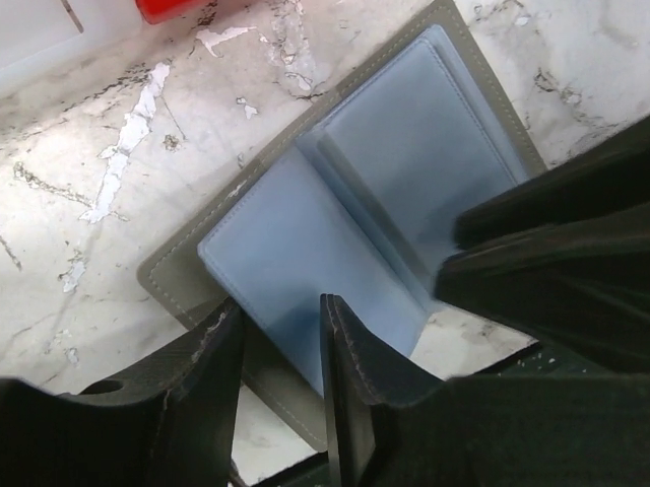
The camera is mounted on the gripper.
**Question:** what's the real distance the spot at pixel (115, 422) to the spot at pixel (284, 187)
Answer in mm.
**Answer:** 121 mm

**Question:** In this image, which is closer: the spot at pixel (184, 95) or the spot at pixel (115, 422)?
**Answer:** the spot at pixel (115, 422)

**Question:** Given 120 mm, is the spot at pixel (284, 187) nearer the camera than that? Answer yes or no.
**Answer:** no

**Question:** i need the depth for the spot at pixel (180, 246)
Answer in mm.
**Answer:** 161 mm

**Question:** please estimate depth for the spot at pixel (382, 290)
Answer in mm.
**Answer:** 183 mm

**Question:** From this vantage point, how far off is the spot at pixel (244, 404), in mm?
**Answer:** 180 mm

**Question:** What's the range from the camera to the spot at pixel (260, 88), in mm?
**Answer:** 161 mm

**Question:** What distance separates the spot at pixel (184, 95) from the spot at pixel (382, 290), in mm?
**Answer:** 107 mm

